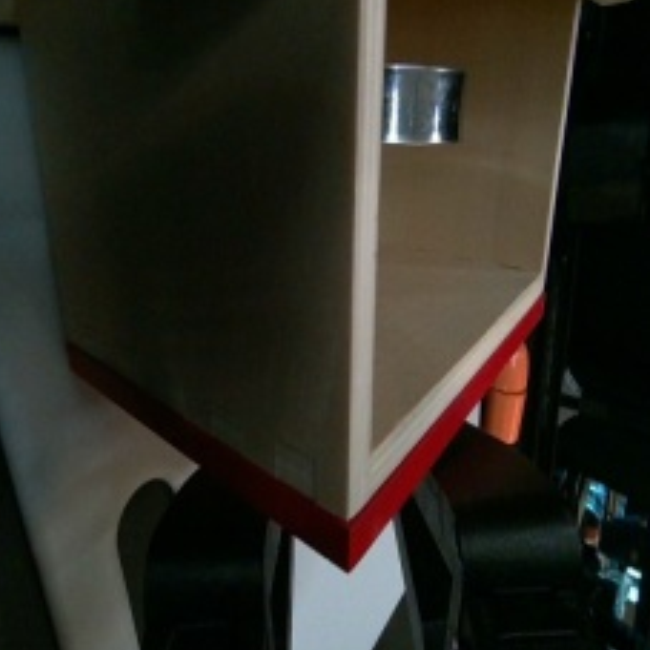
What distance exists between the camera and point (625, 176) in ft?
1.40

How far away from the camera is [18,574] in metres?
0.11

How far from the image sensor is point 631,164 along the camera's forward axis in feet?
1.38

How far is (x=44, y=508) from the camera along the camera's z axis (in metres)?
0.11

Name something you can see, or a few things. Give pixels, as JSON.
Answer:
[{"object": "pale wooden box", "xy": [213, 193]}]
